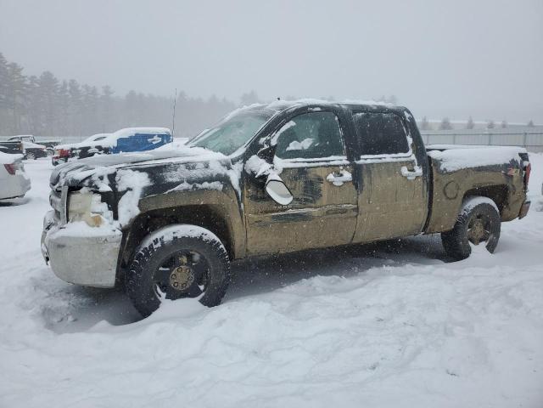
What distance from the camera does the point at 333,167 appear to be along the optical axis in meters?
4.00

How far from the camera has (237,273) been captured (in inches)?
185

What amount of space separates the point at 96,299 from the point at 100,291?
0.23 m

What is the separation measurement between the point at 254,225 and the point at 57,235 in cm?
158

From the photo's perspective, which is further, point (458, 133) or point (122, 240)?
point (458, 133)

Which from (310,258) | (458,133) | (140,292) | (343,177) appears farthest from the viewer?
(458,133)

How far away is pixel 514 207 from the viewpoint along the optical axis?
527 centimetres

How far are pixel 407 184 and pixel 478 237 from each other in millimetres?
1437

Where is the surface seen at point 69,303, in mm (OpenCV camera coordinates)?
(-1861, 921, 3883)

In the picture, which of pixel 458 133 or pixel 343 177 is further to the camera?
pixel 458 133

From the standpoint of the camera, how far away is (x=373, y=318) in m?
3.29

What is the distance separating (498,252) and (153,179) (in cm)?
434

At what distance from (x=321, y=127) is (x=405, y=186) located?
1.12 meters

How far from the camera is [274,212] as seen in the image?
3.77 metres

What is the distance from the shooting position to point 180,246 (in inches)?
134

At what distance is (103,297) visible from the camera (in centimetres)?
405

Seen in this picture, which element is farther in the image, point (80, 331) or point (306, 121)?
point (306, 121)

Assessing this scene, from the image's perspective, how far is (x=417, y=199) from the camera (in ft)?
14.7

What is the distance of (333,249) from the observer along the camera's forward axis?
5.59 meters

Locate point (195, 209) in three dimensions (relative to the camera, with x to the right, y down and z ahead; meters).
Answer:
(-0.66, 0.05, 3.63)

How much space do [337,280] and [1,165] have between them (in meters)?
7.75

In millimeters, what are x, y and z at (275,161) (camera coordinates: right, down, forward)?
(34, -377, 3770)

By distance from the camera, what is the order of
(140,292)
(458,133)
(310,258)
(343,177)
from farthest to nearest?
1. (458,133)
2. (310,258)
3. (343,177)
4. (140,292)
